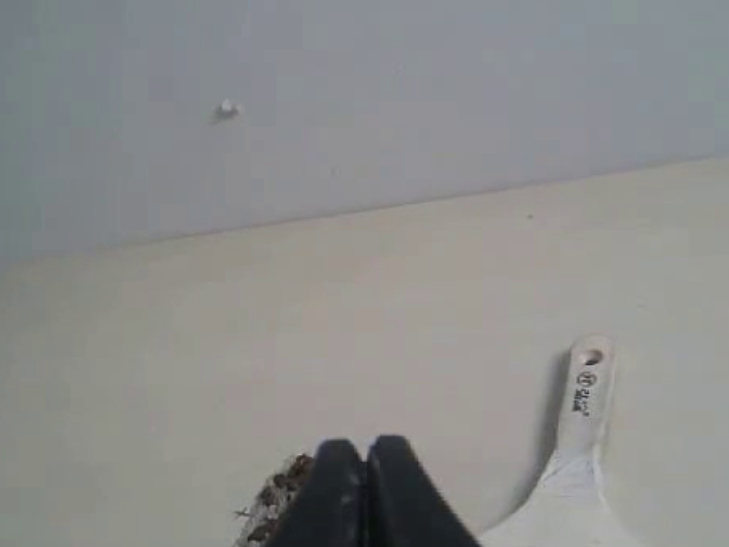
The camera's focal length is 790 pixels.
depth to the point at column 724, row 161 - 618 millimetres
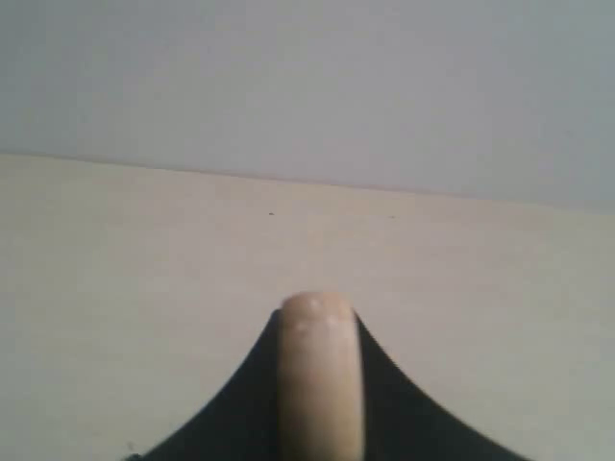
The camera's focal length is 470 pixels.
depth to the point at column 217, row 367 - 294 millimetres
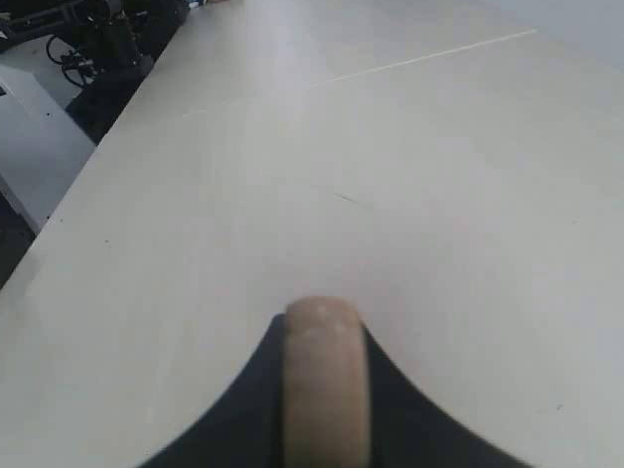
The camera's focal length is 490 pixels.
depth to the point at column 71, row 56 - 1155 millimetres
